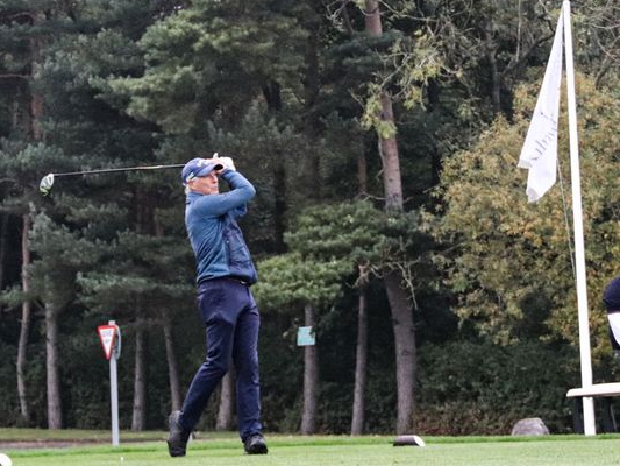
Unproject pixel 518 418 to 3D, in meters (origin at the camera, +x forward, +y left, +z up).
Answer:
(35.00, -4.59, -4.10)

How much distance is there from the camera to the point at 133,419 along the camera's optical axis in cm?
4398

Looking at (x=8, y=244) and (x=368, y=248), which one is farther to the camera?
(x=8, y=244)

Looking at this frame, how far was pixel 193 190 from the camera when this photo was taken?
11593 mm

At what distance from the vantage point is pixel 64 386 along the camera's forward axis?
45879 millimetres

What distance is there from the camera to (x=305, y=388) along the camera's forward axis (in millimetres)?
38986

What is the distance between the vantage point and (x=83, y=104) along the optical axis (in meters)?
40.3

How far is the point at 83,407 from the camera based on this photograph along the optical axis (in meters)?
45.0

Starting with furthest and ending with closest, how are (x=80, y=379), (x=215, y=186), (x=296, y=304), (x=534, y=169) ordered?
(x=80, y=379) → (x=296, y=304) → (x=534, y=169) → (x=215, y=186)

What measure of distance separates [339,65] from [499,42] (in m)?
3.96

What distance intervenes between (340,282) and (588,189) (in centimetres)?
666

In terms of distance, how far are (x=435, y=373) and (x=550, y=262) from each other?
5.90m

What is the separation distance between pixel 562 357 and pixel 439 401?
4.23m

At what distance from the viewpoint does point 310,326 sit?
37.1 meters

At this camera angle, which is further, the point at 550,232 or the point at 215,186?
the point at 550,232

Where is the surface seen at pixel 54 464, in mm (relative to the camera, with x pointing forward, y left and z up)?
(12951, 2127, -1921)

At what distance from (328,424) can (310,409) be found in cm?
209

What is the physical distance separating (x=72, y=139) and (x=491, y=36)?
11122 mm

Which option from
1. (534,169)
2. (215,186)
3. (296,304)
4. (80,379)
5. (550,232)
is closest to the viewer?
(215,186)

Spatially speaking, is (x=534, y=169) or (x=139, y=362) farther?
(x=139, y=362)

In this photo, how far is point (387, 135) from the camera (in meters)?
35.6

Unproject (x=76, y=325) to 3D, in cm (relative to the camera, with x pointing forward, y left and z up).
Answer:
(4701, 705, -279)

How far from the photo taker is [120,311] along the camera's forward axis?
1620 inches
